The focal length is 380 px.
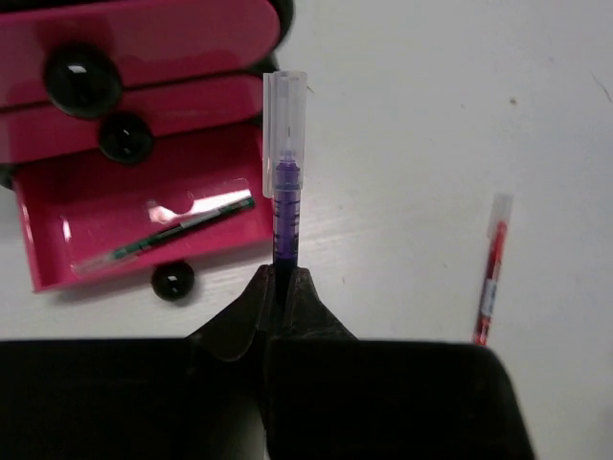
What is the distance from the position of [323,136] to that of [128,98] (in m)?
0.18

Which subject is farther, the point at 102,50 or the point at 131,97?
the point at 131,97

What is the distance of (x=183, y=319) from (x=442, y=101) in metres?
0.31

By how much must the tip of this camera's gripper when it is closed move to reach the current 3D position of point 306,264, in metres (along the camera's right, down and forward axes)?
(0.012, 0.009, 0.160)

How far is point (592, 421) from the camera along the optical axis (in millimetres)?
311

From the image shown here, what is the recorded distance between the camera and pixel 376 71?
35.9cm

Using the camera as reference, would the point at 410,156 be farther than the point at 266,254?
Yes

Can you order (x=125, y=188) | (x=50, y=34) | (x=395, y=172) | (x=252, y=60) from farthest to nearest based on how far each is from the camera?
(x=395, y=172)
(x=125, y=188)
(x=252, y=60)
(x=50, y=34)

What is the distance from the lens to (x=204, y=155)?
307 millimetres

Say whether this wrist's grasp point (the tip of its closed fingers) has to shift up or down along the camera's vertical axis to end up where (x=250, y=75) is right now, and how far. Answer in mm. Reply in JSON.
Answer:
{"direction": "up", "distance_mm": 105}

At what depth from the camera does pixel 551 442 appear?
0.30 meters

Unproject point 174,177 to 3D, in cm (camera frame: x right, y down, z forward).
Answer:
(-10.0, -4.5, 30.3)

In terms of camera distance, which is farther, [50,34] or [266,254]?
[266,254]

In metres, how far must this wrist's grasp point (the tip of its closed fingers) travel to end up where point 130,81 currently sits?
0.12

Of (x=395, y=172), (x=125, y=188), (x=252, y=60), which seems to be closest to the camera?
(x=252, y=60)

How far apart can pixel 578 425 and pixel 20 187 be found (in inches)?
18.24

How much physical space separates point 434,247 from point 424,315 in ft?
0.20

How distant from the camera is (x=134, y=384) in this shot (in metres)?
0.03

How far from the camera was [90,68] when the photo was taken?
0.15m

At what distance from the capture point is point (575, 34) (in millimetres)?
401

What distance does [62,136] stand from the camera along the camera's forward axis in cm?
21.4

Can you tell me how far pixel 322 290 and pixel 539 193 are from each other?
23.0 cm

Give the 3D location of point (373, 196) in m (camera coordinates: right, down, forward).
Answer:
(0.065, -0.032, 0.330)

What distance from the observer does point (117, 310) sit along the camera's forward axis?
0.28 m

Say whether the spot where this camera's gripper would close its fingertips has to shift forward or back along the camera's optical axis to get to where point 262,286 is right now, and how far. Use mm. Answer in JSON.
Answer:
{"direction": "back", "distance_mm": 30}

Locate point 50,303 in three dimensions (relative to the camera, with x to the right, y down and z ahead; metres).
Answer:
(-0.187, 0.052, 0.279)

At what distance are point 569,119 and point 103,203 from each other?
0.44 meters
